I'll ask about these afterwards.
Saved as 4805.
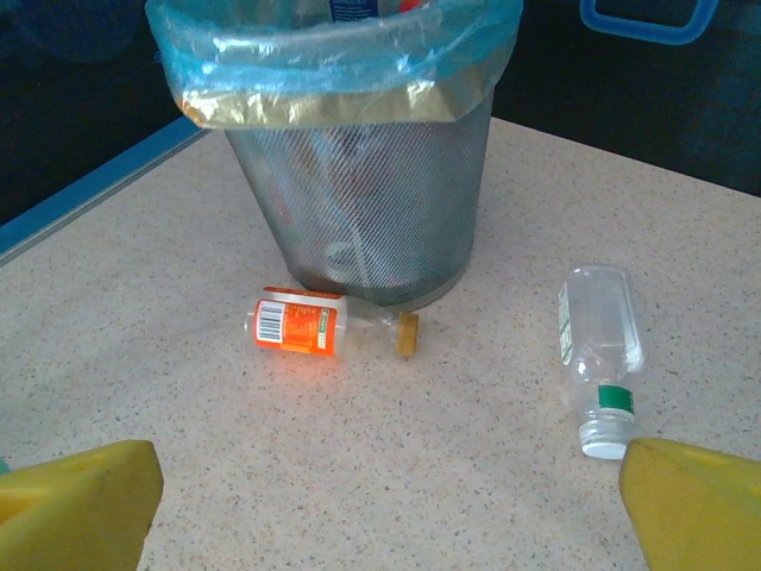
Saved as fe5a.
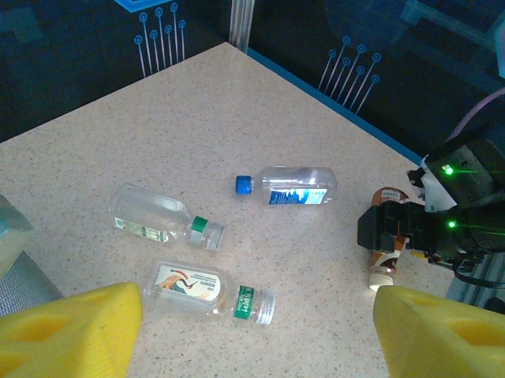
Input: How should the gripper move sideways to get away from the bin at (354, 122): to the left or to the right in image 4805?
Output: right
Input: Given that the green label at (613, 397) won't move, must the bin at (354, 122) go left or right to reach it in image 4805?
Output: right
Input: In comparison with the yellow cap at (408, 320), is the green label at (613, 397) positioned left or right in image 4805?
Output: right
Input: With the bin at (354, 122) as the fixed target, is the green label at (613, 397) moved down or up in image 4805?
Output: up
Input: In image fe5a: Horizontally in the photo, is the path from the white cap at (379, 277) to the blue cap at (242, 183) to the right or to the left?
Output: left
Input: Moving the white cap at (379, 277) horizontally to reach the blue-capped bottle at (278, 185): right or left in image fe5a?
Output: left
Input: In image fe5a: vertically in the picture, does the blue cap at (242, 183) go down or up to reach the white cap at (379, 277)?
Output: down
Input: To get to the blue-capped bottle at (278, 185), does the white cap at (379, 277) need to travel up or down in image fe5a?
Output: up
